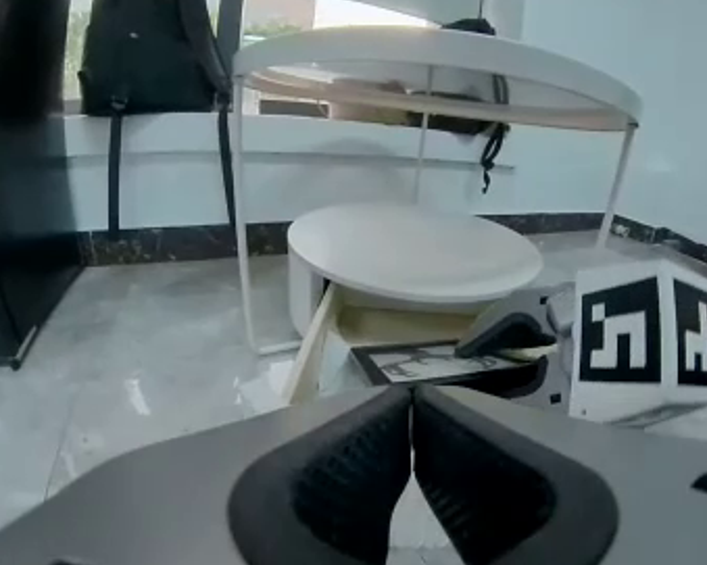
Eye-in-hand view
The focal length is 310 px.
Q: As seen in the photo, which lies farther from the camera: the point at column 190, row 307 or the point at column 140, row 242? Reply in plain English.
A: It's the point at column 140, row 242.
Q: Measure the straight-line distance from the point at column 361, row 128 to the point at column 140, row 242. Reply in plain English.
A: Roughly 689 millimetres in a straight line.
Q: So how far is the point at column 190, row 307 from the point at column 276, row 38? Reply in plain English.
A: About 595 millimetres.
Q: Give an estimate of the distance between the point at column 228, row 386 and the point at column 338, row 119. Reply in plain English.
A: approx 694 millimetres
